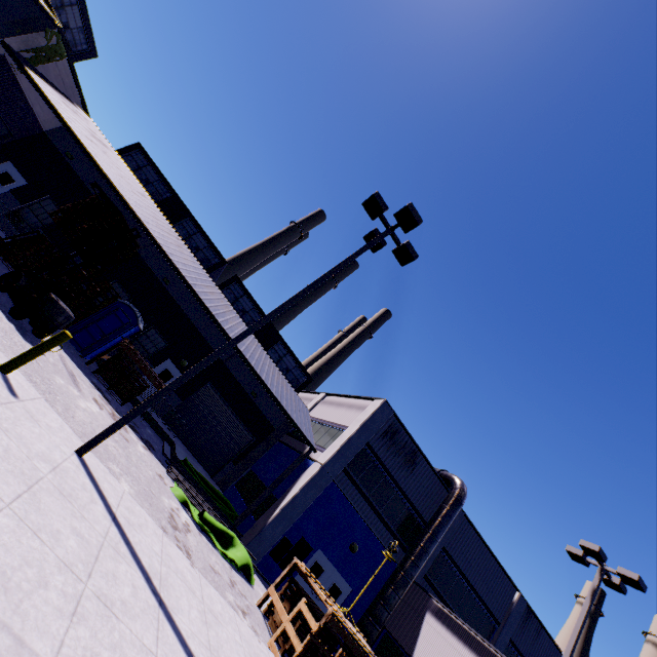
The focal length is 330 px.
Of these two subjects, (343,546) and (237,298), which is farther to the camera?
(237,298)

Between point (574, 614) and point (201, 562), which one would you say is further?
point (574, 614)

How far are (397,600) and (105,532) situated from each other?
54.4 ft

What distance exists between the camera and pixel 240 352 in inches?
667

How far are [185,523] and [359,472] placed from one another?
9.92 m

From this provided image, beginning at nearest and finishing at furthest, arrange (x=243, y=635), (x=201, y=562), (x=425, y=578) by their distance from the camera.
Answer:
(x=243, y=635) → (x=201, y=562) → (x=425, y=578)

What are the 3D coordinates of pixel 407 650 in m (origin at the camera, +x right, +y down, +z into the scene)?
(3.58, 14.66, 14.96)

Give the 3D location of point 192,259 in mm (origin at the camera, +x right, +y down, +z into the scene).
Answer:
(-8812, -4489, 21281)

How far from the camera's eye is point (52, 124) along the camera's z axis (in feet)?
64.8

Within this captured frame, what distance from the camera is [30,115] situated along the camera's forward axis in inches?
723

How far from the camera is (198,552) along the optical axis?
9.22 meters

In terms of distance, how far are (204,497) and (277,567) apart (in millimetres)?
4712

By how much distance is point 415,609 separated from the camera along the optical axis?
1627cm

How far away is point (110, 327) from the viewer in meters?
15.1

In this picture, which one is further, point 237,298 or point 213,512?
point 237,298

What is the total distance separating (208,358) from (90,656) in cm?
507

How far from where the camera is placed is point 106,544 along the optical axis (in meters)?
4.95

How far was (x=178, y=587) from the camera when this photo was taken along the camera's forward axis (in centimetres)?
605

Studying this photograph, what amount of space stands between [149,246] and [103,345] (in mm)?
9007

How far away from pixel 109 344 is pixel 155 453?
5847 millimetres

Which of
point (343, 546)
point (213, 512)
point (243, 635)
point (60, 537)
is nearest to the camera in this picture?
point (60, 537)

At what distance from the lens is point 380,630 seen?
645 inches

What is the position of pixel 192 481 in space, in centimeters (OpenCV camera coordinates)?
(-618, 697, 1493)
